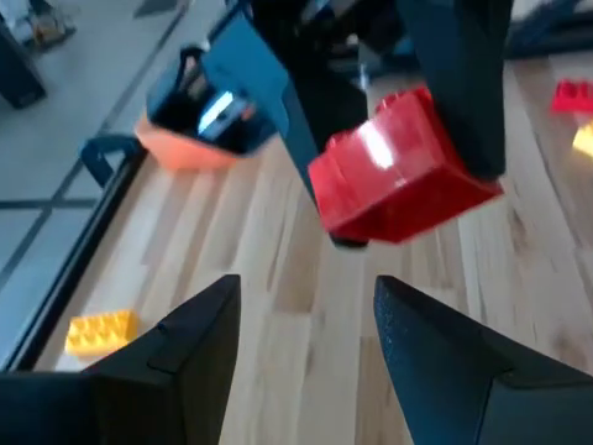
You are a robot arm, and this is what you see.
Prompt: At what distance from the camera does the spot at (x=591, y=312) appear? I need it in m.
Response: 0.317

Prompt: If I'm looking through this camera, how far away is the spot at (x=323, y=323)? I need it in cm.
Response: 35.8

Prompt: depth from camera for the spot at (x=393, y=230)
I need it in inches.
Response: 3.7

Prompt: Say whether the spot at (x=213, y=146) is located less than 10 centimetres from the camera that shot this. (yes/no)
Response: No

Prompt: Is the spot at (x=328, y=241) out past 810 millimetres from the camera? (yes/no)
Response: No

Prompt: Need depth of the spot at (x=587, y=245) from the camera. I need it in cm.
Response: 35.3

